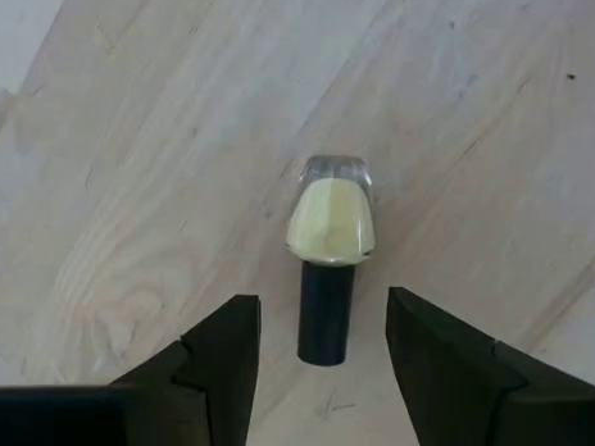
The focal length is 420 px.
1. Check whether the distance from the camera to the dark cylindrical cap @ (325,315) exceeds 20 centimetres. Write 1 for yes and 0 for no.
0
2. Pixel (384,342) is less than 5.9 centimetres from camera, true? Write 1 for yes and 0 for no.
0
3. Please report how much more distance separates the camera from pixel (23,208) than from pixel (298,67).
2.3 centimetres.
4. Roughly how far is pixel (298,67) from pixel (148,215) in the actual scene?
7.4 centimetres.
5. the depth at pixel (110,63)?
14.6 centimetres.
